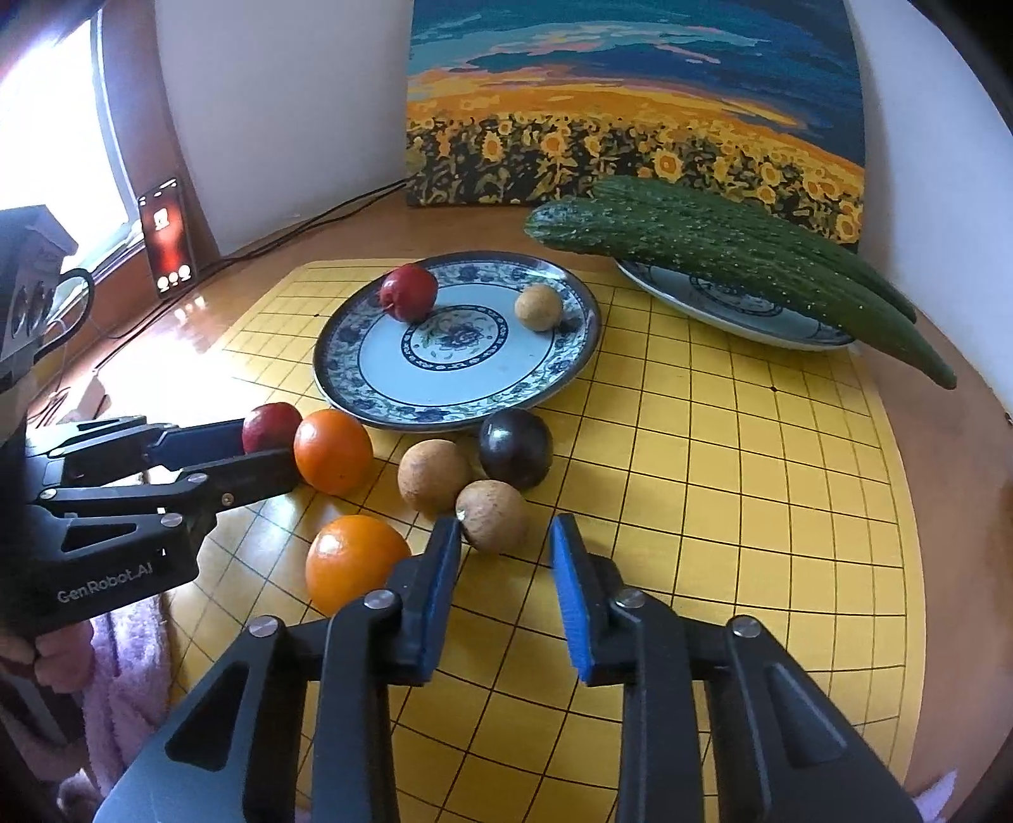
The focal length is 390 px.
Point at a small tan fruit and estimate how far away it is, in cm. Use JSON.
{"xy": [490, 507], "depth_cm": 11.4}
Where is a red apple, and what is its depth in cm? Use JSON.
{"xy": [409, 287], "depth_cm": 19.2}
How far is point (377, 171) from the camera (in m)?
0.42
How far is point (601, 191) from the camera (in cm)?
26.5
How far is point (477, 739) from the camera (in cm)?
8.6
